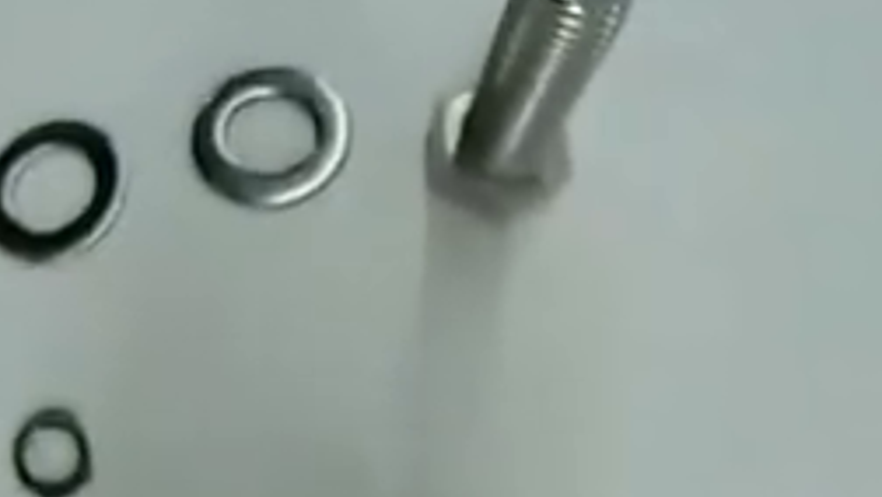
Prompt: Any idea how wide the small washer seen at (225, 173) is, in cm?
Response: It's about 3.5 cm across.

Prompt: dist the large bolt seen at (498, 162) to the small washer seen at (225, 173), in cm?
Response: About 5.9 cm apart.

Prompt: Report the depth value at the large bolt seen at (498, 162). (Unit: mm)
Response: Roughly 150 mm from the viewpoint.

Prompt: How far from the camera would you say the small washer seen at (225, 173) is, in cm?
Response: 15.8 cm.

